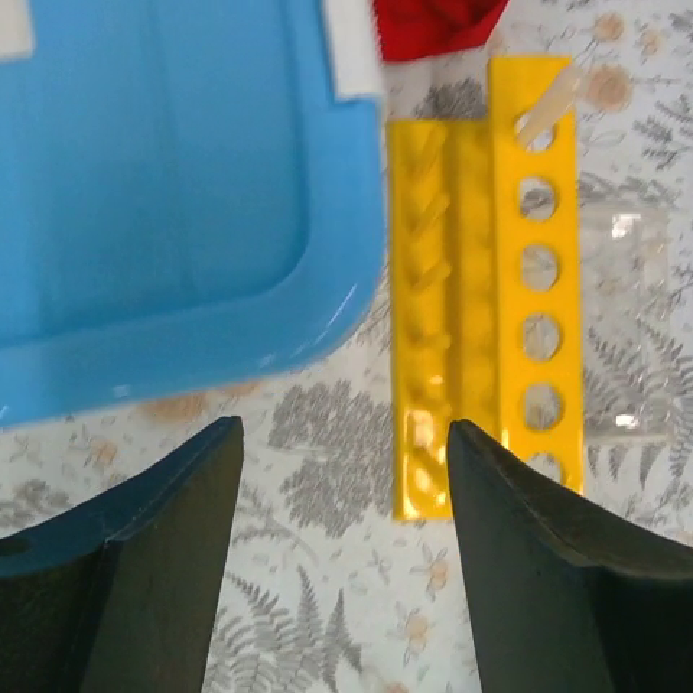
Q1. Give the depth of the blue lid seen at (61, 231) relative to the camera.
A1. 18.1 centimetres

Q2. does the gripper's pointing line pass within 5 centimetres of the blue lid seen at (61, 231)
A2. no

Q3. what's the forward distance to the long yellow holed rack seen at (465, 303) from the fingertips along the gripper's axis
A3. 16.9 centimetres

Q4. My fingers vs the long yellow holed rack seen at (465, 303): how far apart, left to right?
A4. right 6.5 centimetres

